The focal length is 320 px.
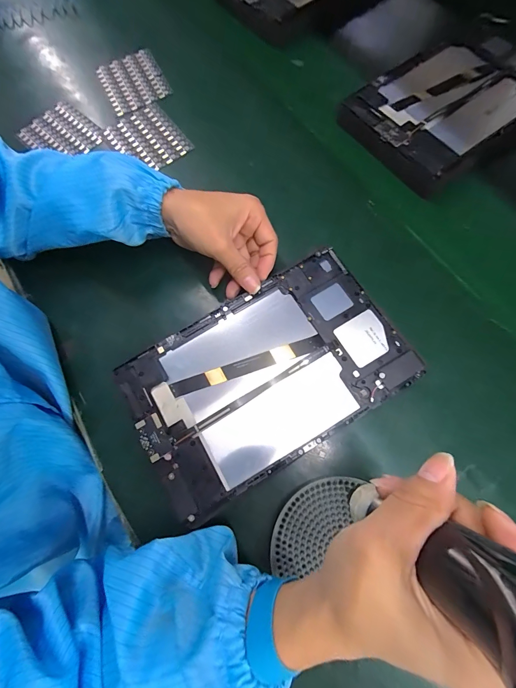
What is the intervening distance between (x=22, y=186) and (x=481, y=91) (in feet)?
1.636

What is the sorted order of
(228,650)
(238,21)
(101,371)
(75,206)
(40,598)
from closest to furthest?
1. (228,650)
2. (40,598)
3. (75,206)
4. (101,371)
5. (238,21)

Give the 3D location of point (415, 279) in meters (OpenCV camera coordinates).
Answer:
(0.168, -0.069, 0.343)

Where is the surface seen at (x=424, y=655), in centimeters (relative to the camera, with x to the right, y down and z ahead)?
(6.7, 12.5, 12.9)

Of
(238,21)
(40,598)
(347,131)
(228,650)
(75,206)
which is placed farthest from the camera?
(238,21)

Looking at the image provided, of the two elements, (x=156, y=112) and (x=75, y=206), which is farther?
(x=156, y=112)

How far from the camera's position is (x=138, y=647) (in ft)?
0.654

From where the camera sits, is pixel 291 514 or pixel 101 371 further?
pixel 101 371

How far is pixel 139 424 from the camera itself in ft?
0.916

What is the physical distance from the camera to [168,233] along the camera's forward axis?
31.1cm

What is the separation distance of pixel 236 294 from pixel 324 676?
321 millimetres

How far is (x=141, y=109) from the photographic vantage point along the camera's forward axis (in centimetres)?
41.5

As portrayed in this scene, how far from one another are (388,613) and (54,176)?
15.60 inches

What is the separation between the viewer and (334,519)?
265mm

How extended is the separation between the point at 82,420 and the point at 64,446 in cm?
2.8

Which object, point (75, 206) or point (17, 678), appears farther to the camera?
point (75, 206)

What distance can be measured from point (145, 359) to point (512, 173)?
488 mm

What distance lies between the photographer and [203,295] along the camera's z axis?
0.341 m

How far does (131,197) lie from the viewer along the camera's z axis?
274 millimetres

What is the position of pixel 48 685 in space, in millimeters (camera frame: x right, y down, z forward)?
(-121, 197, 185)

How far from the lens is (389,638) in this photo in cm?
13.7

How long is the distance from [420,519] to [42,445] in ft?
0.949

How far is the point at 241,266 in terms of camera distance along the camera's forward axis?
11.62 inches
